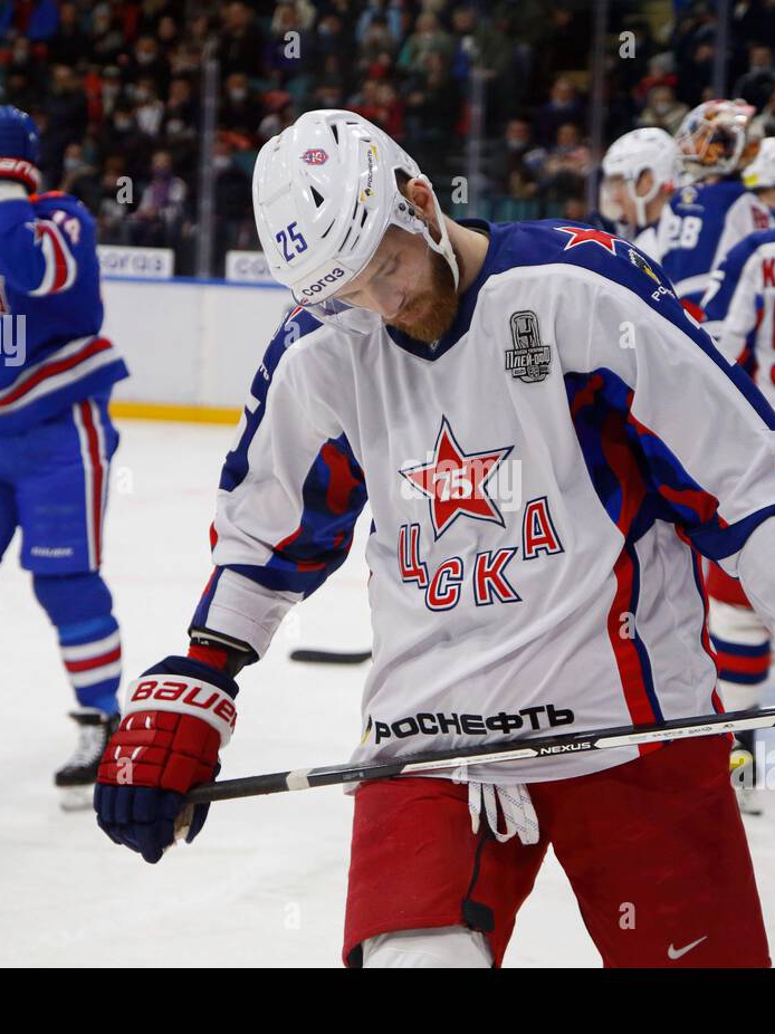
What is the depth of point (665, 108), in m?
9.891
